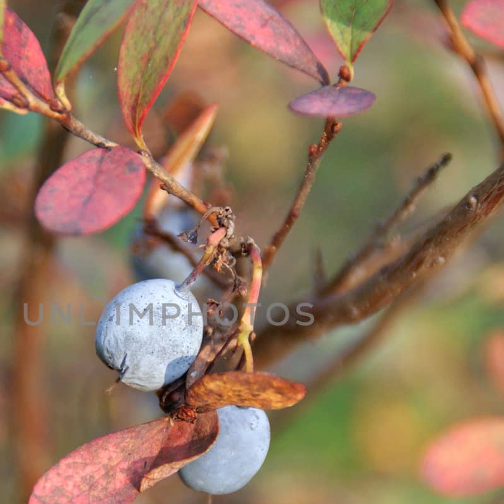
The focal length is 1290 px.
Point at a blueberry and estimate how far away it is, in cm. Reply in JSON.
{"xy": [149, 334], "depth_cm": 10.6}
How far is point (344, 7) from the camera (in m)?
0.109
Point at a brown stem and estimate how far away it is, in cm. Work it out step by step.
Position in the image: (303, 189)
Edges: (265, 270), (334, 118)
Apparent size = √((334 - 265)² + (270 - 118)²) = 167 px
Physical size ≈ 1.4 cm
Distance = focal length · physical size / apparent size = 1290 · 1.4 / 167 = 10.8 cm
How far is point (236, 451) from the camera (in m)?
0.110
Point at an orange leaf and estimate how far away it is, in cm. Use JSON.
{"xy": [245, 391], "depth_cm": 9.6}
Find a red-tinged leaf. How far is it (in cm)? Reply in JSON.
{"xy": [156, 36], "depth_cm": 10.2}
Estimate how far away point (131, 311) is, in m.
0.106
